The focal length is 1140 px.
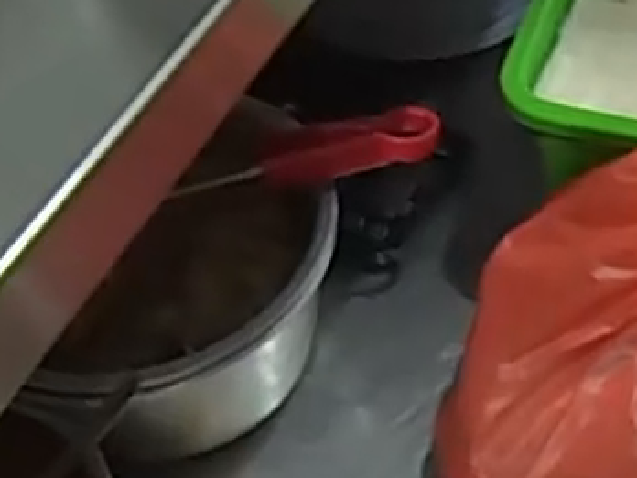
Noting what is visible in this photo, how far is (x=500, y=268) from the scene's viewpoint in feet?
1.94

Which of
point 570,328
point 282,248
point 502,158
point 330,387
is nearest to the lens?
point 570,328

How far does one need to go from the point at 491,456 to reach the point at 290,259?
6.91 inches

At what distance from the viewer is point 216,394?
2.144ft

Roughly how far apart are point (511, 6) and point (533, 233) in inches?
13.43

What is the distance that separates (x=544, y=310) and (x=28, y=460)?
0.27 metres

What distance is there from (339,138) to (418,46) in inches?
9.82

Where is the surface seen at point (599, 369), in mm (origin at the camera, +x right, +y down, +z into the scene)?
(138, 64, 546)

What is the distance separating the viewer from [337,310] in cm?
77.2

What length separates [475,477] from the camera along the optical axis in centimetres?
55.3

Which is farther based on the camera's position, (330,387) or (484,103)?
(484,103)

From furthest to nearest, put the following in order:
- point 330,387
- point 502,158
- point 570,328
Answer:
point 502,158, point 330,387, point 570,328

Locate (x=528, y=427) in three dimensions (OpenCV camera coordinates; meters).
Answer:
(0.101, 0.092, 0.543)

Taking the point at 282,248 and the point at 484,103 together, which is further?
the point at 484,103

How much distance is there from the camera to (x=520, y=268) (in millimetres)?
580

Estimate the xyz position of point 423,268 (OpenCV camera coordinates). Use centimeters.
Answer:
(7.3, 2.0, 79.2)

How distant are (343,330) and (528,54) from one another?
0.22 m

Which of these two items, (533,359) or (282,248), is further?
(282,248)

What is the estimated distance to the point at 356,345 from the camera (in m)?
0.75

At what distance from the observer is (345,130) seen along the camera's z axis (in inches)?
26.59

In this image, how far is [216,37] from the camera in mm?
377

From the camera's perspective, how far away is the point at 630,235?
1.803 ft
